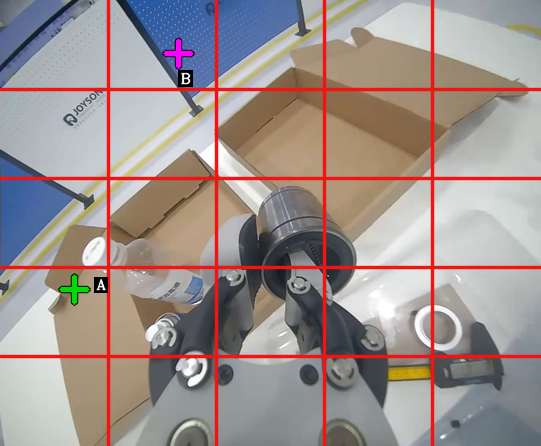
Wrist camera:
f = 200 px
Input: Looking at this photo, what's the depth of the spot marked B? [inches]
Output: 66.2
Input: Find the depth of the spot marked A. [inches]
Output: 15.6
